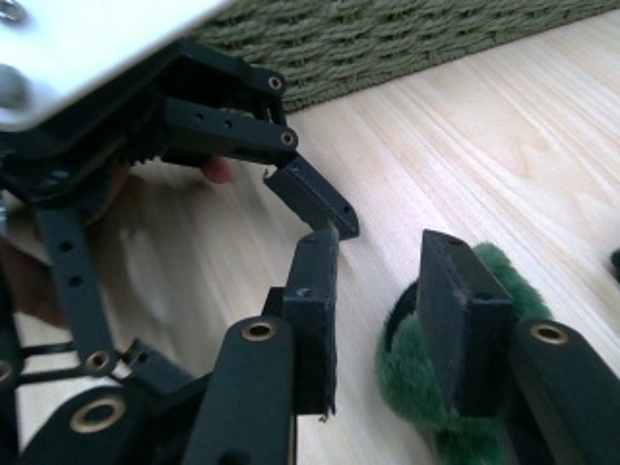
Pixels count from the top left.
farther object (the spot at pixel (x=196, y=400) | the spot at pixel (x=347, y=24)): spot at pixel (x=347, y=24)
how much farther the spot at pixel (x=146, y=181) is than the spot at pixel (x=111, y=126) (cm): 9.5
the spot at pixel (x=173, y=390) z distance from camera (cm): 13.0
